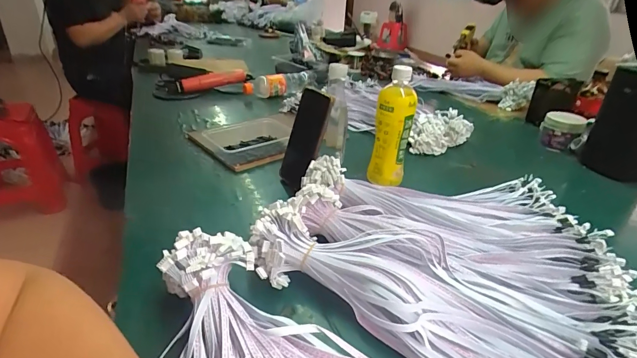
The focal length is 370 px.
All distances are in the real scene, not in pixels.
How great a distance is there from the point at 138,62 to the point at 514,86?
1.315 m

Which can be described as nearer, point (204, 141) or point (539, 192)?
point (539, 192)

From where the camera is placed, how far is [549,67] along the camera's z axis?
1068mm

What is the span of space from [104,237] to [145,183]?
1454mm

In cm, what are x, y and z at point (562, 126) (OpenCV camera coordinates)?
(55.6, -11.9, 84.7)

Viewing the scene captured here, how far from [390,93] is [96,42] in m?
1.839

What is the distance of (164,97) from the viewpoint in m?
1.084

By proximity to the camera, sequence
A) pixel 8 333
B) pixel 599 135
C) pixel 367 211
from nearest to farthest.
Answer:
pixel 8 333 < pixel 367 211 < pixel 599 135

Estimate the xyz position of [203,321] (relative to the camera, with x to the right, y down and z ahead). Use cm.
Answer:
(-10.8, 13.3, 34.6)

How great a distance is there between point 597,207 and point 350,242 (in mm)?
503

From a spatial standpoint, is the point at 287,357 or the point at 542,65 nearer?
the point at 287,357

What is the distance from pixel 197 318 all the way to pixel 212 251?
0.068 meters

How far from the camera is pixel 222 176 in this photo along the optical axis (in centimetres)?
68.0

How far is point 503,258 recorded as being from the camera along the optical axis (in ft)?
1.500

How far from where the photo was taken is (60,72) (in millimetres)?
2055

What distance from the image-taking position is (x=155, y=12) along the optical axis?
2111mm

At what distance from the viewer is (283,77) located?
112.5 cm

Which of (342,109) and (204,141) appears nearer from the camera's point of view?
(342,109)

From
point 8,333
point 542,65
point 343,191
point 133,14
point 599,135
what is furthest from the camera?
point 133,14

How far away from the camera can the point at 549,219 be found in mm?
534

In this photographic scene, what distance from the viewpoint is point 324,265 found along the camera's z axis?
417 millimetres

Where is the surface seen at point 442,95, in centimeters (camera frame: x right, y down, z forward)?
(39.7, -26.7, 118.6)

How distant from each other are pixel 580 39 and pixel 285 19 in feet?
6.057
